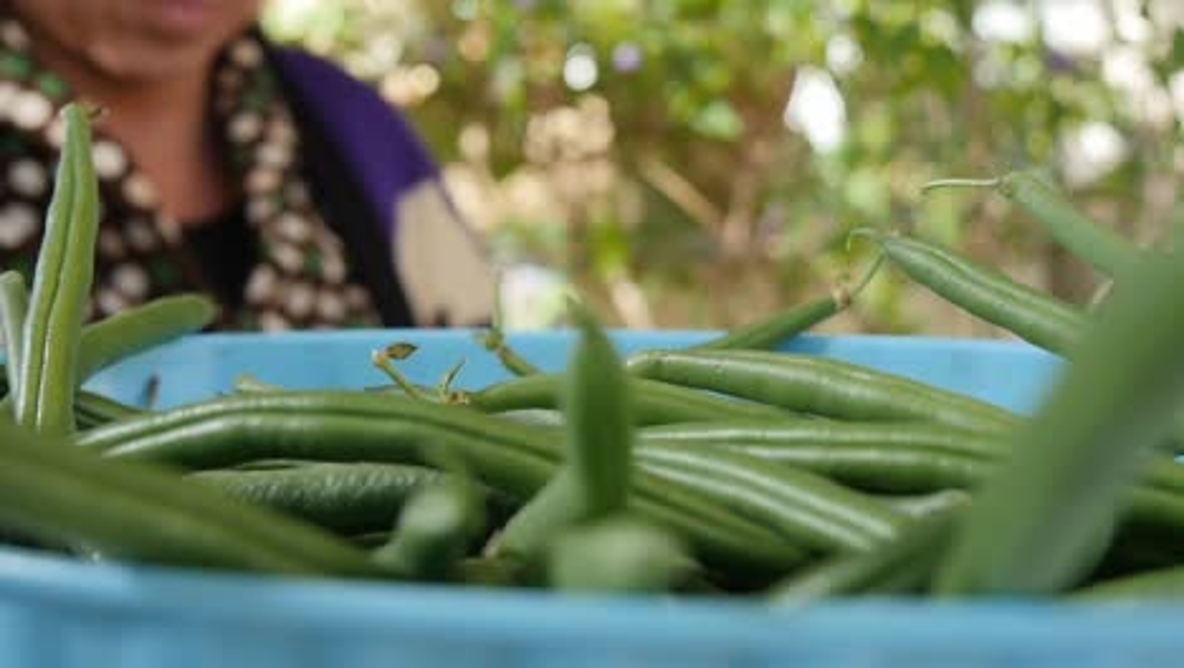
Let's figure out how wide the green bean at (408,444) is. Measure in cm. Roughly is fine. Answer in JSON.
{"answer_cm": 1}
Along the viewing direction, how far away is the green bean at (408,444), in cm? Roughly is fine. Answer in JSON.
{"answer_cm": 40}
